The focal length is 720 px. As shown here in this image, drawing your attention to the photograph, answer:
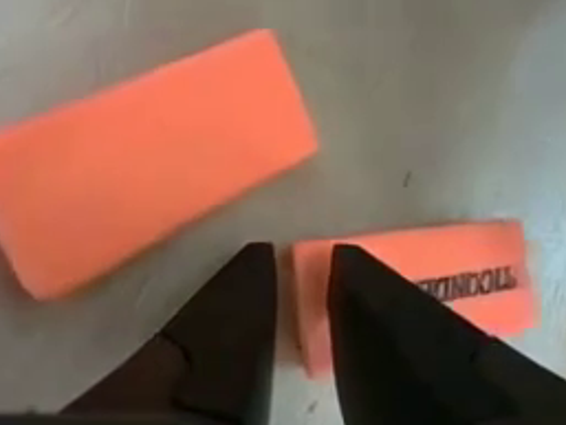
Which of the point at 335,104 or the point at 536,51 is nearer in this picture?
the point at 335,104

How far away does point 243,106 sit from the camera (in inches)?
3.39

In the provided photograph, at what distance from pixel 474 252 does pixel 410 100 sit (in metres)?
0.03

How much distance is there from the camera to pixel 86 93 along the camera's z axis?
0.271 feet

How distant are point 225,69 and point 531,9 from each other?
8.4 cm

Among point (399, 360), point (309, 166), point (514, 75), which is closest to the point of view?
point (399, 360)

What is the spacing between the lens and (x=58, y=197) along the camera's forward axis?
7.4 cm

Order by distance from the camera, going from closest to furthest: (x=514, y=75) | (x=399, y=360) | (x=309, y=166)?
(x=399, y=360), (x=309, y=166), (x=514, y=75)

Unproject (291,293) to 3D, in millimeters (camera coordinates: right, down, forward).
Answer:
(1, 11, 101)

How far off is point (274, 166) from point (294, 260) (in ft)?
0.06

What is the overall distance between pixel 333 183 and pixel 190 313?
3.6 cm

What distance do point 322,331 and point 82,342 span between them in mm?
35

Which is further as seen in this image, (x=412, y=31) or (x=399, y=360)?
(x=412, y=31)

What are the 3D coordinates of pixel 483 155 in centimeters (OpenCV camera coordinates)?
(3.5, -1.0, 12.9)

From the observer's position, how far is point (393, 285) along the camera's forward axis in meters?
0.09

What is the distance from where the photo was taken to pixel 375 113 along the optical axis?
0.11 m

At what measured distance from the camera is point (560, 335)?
14.0 centimetres

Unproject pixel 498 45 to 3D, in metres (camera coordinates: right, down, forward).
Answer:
(0.040, -0.032, 0.135)

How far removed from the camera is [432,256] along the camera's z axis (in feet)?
0.37

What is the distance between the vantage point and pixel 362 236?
10.5 cm

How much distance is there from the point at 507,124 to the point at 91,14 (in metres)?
0.08

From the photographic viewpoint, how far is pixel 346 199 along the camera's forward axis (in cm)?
10.8

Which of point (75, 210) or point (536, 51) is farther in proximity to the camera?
point (536, 51)
